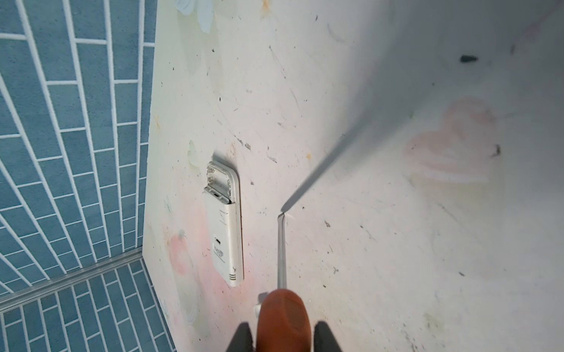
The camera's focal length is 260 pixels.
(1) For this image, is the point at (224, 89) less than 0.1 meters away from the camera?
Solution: No.
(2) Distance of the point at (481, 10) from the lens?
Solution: 100 millimeters.
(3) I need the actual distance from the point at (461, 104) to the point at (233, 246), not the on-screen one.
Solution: 234 millimeters.
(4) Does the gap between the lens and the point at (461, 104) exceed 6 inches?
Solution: No.
